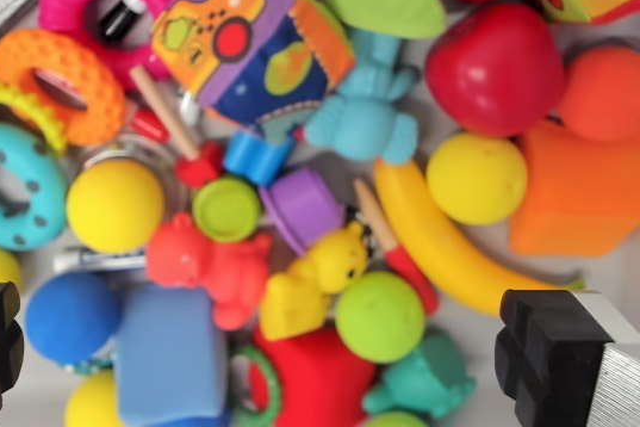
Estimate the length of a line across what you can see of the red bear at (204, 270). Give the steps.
Actual size ~ 8.1 cm
Opposite edges: (146, 255), (264, 286)
Size in the image = sqrt((264 - 146)**2 + (286 - 255)**2) = 122 px
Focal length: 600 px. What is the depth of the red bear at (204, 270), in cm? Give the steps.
Depth = focal length * actual size / size in the image = 600 * 8.1 / 122 = 39.8 cm
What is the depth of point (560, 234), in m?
0.409
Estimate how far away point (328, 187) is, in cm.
43.8
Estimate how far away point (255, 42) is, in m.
0.308
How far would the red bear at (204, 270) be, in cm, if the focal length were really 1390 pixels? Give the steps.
Depth = focal length * actual size / size in the image = 1390 * 8.1 / 122 = 92.3 cm
